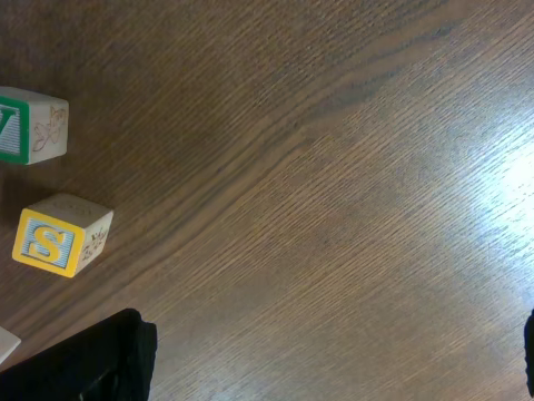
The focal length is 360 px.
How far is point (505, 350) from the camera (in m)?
0.263
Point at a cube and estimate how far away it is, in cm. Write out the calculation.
Pixel: (63, 226)
Opposite edges: (49, 271), (73, 196)
Size in pixels = √((73 − 49)² + (271 − 196)²) = 79 px
Physical size ≈ 4.2 cm
Distance from the camera = focal length × physical size ÷ size in pixels = 360 × 4.2 ÷ 79 = 19.1 cm
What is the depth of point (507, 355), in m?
0.264
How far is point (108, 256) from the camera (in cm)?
21.8
